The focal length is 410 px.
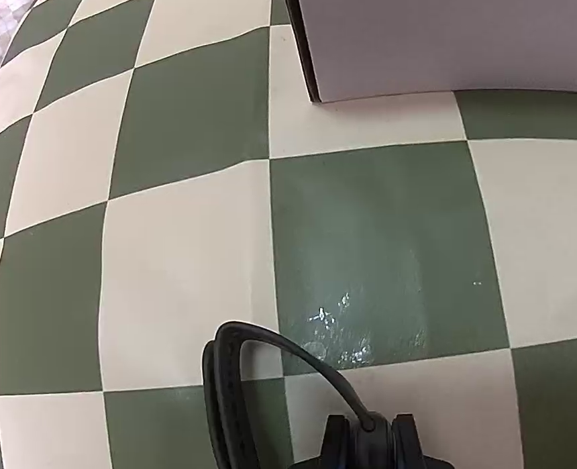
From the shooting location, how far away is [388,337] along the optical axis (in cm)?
12.1

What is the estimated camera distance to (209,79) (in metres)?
0.175

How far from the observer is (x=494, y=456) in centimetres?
10.1

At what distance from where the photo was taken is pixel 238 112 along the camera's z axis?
164 millimetres

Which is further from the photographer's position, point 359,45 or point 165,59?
point 165,59

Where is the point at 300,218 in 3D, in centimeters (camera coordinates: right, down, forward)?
(0.4, -0.6, 14.1)

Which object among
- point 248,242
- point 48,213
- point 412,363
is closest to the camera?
point 412,363

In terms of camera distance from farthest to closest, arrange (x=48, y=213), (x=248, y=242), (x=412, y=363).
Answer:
(x=48, y=213)
(x=248, y=242)
(x=412, y=363)

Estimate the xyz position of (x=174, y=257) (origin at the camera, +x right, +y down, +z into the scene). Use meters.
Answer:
(-0.042, 0.007, 0.147)

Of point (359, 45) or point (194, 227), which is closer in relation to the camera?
point (359, 45)

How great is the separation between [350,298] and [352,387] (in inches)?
1.10

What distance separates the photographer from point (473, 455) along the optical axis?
0.336 feet

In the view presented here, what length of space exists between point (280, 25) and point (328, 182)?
92 millimetres

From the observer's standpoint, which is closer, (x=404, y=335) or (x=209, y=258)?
(x=404, y=335)

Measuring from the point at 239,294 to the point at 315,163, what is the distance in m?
0.053

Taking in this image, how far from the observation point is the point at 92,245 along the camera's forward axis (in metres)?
0.158

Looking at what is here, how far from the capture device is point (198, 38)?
18.9 centimetres

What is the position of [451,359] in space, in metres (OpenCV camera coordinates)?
(0.050, 0.038, 0.114)

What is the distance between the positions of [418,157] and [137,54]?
0.511 feet

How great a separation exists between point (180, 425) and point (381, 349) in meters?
0.072

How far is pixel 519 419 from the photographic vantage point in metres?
0.103

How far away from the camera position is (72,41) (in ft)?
0.731

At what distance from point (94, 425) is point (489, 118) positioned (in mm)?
190
